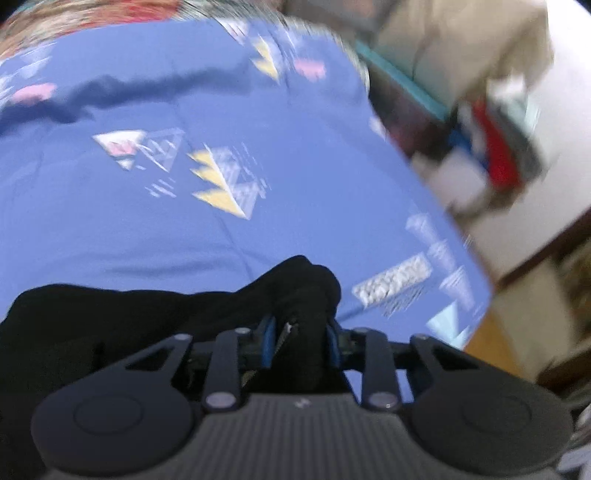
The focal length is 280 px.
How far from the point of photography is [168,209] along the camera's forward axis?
292 millimetres

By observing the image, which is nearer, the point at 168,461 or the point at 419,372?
the point at 168,461

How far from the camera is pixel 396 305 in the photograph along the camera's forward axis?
330 mm

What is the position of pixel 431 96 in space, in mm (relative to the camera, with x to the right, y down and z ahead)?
(332, -401, 560)

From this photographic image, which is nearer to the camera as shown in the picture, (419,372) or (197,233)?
(419,372)

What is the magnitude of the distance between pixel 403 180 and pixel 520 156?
284mm

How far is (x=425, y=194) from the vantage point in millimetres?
535

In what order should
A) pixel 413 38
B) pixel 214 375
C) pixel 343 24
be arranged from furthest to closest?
pixel 343 24 > pixel 413 38 > pixel 214 375

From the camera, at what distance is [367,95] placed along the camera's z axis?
639 mm

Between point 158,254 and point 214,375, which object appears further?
point 158,254

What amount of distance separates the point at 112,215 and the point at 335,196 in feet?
1.02

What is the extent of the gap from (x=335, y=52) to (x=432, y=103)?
29.3cm

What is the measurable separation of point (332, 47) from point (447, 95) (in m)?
0.33

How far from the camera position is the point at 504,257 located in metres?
1.23

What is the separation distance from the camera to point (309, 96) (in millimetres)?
539

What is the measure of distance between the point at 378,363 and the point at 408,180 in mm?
538

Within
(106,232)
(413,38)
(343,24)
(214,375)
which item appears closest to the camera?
(214,375)

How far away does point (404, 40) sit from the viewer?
54.0 centimetres

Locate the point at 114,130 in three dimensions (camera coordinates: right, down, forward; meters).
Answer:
(-0.287, -0.189, 0.318)

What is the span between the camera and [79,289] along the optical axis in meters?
0.19

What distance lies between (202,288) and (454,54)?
2.392 ft

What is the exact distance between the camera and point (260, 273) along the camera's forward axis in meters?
0.29

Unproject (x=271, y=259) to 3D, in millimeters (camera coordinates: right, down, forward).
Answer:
(-34, 6, 306)
